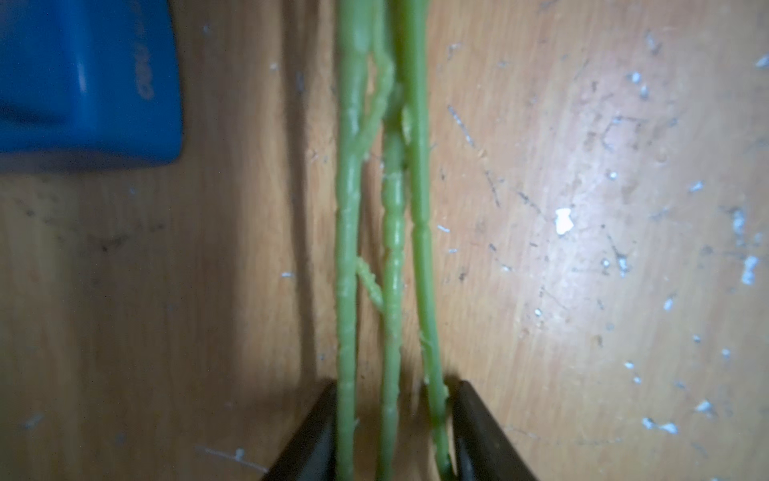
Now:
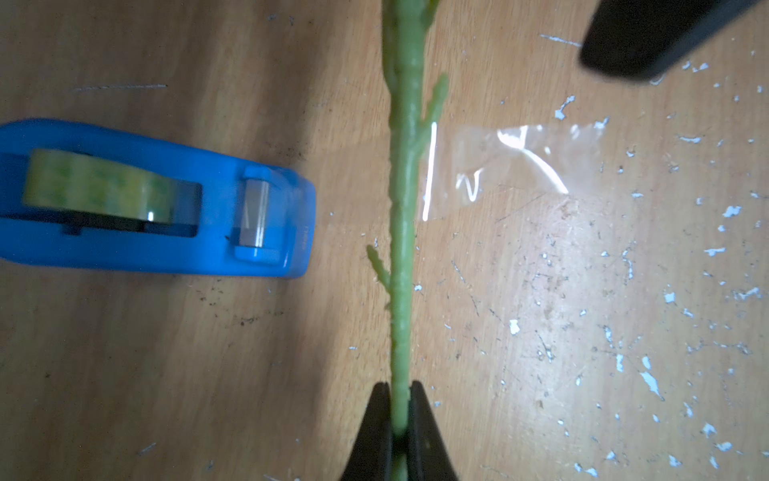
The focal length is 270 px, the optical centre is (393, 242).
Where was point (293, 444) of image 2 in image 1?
[224, 408]
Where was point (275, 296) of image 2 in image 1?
[145, 200]
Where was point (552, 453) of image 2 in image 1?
[610, 406]
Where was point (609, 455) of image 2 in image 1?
[702, 405]
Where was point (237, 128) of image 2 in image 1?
out of view
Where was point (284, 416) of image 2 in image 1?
[204, 374]
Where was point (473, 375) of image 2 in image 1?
[488, 304]
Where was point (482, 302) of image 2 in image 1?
[506, 182]
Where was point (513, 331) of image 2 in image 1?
[561, 229]
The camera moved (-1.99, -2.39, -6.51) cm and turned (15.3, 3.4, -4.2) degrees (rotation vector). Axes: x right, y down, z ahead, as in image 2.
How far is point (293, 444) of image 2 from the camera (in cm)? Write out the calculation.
In image 1: (224, 408)
Lens distortion: small, but non-square pixels can throw off triangulation
Depth by eye: about 14.3 cm
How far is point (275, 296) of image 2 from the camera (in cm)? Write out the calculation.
In image 1: (145, 200)
Lens distortion: small
Corrected for the turn = (145, 200) rotated by (-15.3, -3.4, 4.2) degrees = (119, 253)
Disparity in x = 119 - 275 = -156 px
Pixels from centre = 119 - 393 = -274 px
Depth = (focal length * move right - pixels from centre * move ahead) / disparity = (270 * (-1.99) - (-274) * (-6.51)) / (-156) = (-537.3 - 1783.74) / (-156) = -2321.04 / (-156) = 14.9 cm
